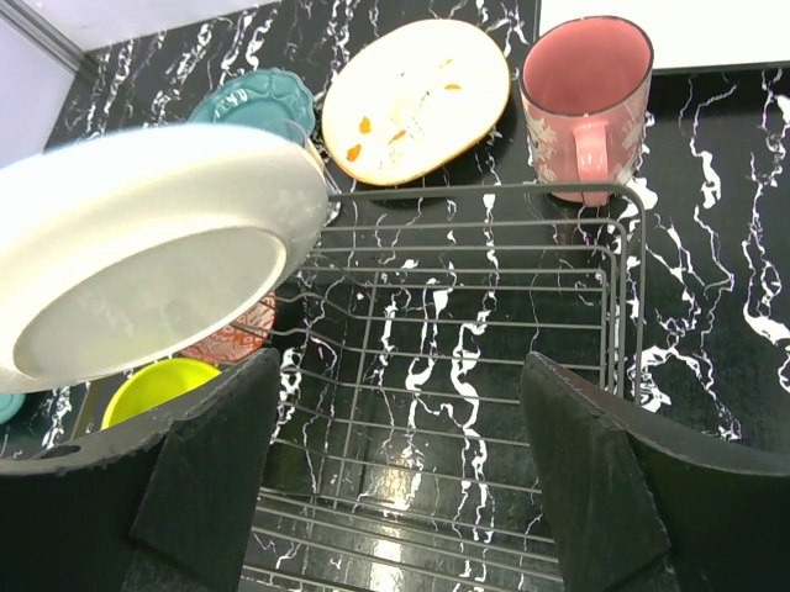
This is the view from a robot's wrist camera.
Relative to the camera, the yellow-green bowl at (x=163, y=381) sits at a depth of 40 centimeters.
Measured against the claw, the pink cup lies right.
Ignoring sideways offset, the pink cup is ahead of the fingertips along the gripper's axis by 28 centimeters.
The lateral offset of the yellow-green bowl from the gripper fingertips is 19 centimeters left.
